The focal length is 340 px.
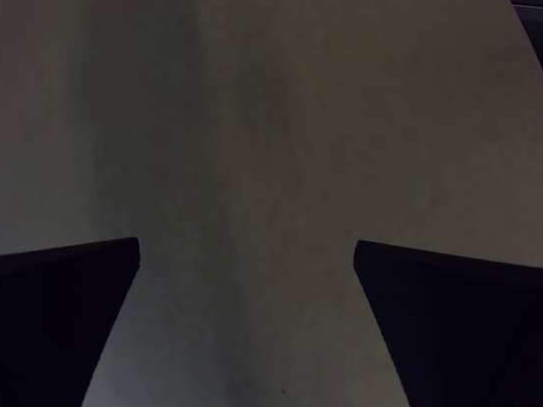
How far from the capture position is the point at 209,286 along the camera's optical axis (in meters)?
0.226

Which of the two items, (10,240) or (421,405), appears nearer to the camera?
(421,405)

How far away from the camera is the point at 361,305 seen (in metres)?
0.222

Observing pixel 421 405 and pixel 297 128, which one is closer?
pixel 421 405

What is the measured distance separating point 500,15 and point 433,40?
0.321ft

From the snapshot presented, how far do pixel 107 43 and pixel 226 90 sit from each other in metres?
0.121

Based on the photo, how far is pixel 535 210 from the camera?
0.729ft

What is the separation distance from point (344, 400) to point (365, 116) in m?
0.206

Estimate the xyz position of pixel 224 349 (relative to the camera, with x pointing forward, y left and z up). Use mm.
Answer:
(221, 31, -102)

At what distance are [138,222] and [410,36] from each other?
0.843 feet

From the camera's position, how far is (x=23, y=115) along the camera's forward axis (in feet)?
0.800

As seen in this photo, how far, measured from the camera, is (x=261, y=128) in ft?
0.773

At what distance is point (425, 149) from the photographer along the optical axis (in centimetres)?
23.0

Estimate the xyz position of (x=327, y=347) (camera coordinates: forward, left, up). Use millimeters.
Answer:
(220, -39, -100)

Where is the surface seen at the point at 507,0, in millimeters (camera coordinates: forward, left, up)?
(240, -246, 193)

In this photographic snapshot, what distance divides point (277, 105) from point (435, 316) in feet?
0.644

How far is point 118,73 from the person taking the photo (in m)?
0.244

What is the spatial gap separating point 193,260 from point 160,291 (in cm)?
3.3

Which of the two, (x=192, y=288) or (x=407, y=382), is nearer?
(x=407, y=382)

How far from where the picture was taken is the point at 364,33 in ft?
0.789

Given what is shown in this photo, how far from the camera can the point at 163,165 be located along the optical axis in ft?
0.771
